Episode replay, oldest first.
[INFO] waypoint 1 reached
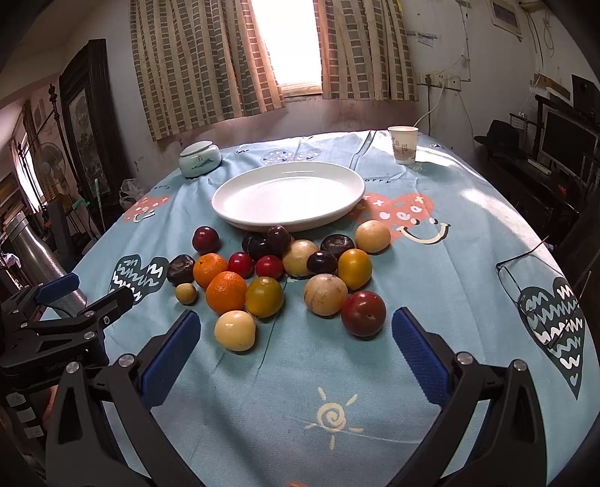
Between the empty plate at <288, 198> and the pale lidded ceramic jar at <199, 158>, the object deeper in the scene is the pale lidded ceramic jar.
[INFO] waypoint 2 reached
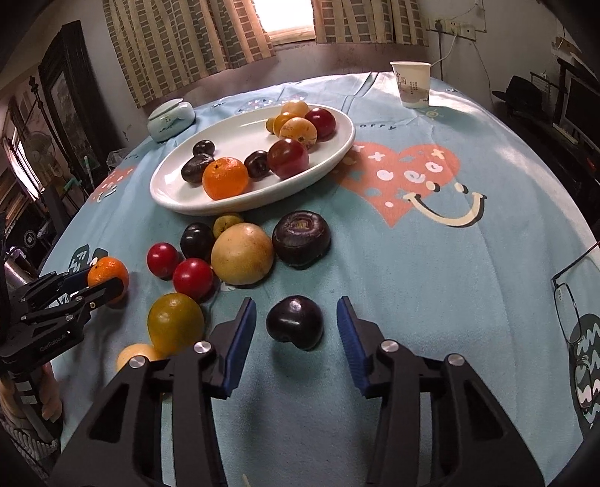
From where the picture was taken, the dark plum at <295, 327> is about 11.5 cm away.
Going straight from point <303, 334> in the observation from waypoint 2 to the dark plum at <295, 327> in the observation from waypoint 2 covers 0.6 cm.
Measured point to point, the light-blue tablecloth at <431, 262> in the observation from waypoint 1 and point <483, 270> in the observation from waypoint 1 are 7.1 cm apart.
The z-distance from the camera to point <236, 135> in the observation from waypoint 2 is 32.9 cm.
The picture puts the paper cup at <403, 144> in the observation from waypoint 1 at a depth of 43.9 cm.
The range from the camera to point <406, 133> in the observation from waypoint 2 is 24.9 cm.
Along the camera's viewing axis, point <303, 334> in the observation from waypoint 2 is 11.4 cm out.
